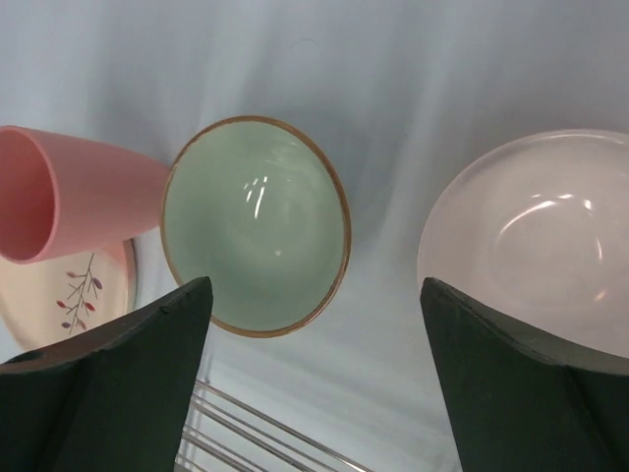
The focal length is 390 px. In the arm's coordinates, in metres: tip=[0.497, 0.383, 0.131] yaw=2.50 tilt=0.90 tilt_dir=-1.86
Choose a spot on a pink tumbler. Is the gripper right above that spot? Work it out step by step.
Pink tumbler: at (75, 194)
Going straight down, the gripper lands at: (350, 268)
Error right in the image ≈ -0.148 m
Error up in the image ≈ 0.039 m
Image right, in the arm's axes = (cos(yaw), sin(yaw)) = (cos(2.50), sin(2.50)) = (-0.801, 0.598)
Image up, in the arm's axes = (-sin(yaw), cos(yaw)) = (-0.598, -0.801)
Move = error right · image right + error up · image up = -0.148 · (-0.801, 0.598) + 0.039 · (-0.598, -0.801) = (0.095, -0.120) m
Target = tip + move = (0.497, 0.383) + (0.095, -0.120) = (0.592, 0.263) m
Distance to move = √(0.095² + (-0.120)²) = 0.153 m
Lined up (within 0.02 m)? 0.153 ≥ 0.02, so no
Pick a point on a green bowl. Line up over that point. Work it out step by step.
Green bowl: at (257, 210)
Going straight down, the gripper lands at: (350, 268)
Error right in the image ≈ -0.089 m
Error up in the image ≈ 0.029 m
Image right, in the arm's axes = (cos(yaw), sin(yaw)) = (cos(2.50), sin(2.50)) = (-0.801, 0.598)
Image up, in the arm's axes = (-sin(yaw), cos(yaw)) = (-0.598, -0.801)
Move = error right · image right + error up · image up = -0.089 · (-0.801, 0.598) + 0.029 · (-0.598, -0.801) = (0.054, -0.076) m
Target = tip + move = (0.497, 0.383) + (0.054, -0.076) = (0.551, 0.307) m
Distance to move = √(0.054² + (-0.076)²) = 0.093 m
Lined up to begin with (within 0.02 m)? 0.093 ≥ 0.02, so no
